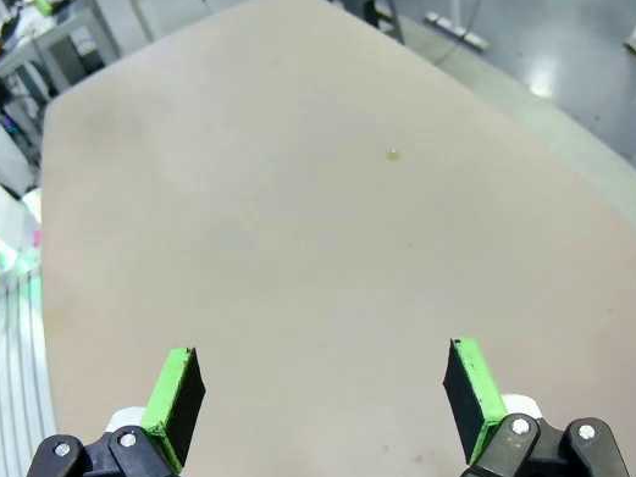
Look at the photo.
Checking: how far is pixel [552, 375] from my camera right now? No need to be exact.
The depth is 313 mm.
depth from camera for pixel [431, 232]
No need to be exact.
It's about 419 mm away.
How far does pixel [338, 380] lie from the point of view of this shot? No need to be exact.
I'd say 350 mm.
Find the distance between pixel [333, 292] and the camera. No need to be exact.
Its depth is about 401 mm.
